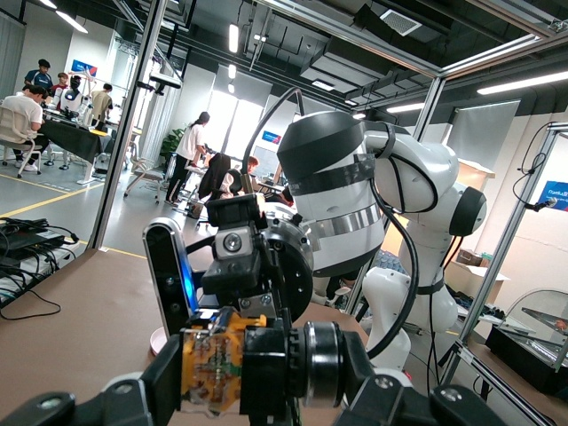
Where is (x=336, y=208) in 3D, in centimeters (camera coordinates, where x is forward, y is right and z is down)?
(36.1, 5.2, -0.9)

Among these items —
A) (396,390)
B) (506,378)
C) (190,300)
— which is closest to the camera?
(396,390)

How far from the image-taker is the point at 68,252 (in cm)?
129.2

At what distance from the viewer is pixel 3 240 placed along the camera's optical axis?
1050mm

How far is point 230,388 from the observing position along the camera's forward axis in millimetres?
133

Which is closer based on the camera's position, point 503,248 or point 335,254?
point 335,254

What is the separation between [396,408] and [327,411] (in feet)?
3.07

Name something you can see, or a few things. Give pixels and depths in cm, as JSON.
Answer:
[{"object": "tiny black-bodied orange switch", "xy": [212, 367], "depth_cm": 13.4}]

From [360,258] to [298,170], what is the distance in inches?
4.53

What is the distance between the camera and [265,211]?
11.18 inches

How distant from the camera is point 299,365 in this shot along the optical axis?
13.6 cm

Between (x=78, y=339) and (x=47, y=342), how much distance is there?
6.5cm

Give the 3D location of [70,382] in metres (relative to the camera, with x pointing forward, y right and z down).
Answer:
(0.720, -0.457, 0.349)

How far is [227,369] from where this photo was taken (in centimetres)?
13.4

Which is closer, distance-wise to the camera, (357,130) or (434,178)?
(357,130)

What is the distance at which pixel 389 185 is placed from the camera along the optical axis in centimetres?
62.2

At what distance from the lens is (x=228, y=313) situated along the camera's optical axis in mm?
149
